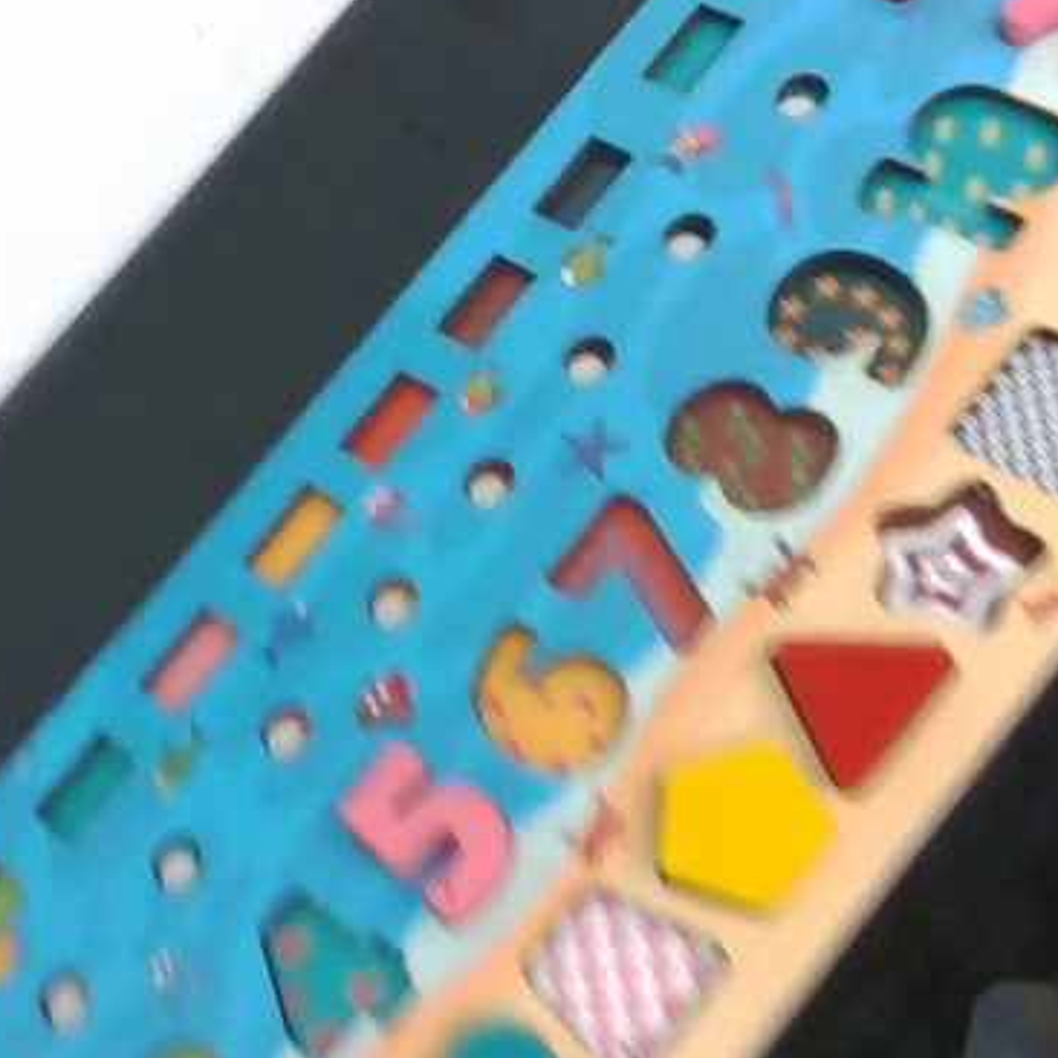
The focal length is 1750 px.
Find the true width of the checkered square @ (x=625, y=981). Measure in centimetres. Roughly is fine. 3 centimetres.
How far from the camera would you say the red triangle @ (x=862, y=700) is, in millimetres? 364 millimetres.
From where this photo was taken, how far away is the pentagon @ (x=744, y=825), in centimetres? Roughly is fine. 36 centimetres.
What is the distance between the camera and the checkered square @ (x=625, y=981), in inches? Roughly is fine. 14 inches.
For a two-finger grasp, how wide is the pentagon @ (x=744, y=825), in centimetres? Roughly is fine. 3 centimetres.
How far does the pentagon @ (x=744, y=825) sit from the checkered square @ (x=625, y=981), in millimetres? 40 millimetres.
